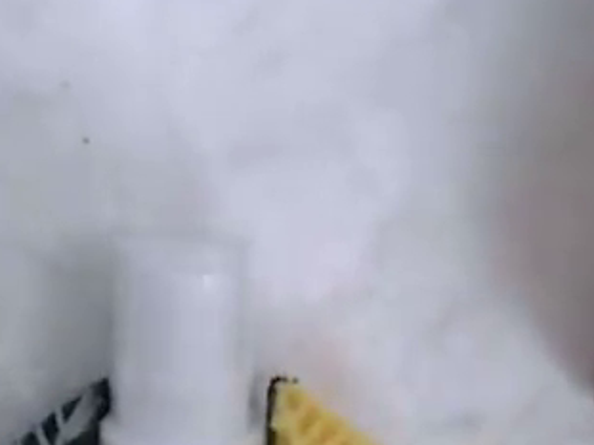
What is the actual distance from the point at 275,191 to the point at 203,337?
0.026 m

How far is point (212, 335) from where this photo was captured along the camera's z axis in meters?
0.107

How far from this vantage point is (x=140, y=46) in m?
0.116

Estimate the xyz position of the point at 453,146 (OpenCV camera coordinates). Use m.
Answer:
(0.023, -0.011, 0.130)

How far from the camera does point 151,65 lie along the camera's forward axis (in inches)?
4.61

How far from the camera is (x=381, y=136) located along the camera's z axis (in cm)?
12.6

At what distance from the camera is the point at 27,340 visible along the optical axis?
0.381 ft

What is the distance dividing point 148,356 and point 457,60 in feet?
0.202

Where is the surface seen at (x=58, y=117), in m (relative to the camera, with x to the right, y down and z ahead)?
(-0.032, -0.014, 0.114)

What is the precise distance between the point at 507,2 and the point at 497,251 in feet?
0.117

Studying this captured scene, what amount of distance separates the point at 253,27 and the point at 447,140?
0.033 m

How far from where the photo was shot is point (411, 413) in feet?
0.434

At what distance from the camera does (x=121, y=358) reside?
109 millimetres

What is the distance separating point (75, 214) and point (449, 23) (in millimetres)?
59

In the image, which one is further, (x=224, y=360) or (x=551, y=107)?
(x=551, y=107)

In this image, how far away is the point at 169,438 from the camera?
0.349 ft

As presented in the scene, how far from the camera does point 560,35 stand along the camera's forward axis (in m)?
0.132

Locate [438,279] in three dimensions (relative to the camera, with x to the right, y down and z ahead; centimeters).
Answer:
(2.1, 0.9, 13.1)

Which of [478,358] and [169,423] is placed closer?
[169,423]

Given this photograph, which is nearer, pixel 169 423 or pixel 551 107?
pixel 169 423

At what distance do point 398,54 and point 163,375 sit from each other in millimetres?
56
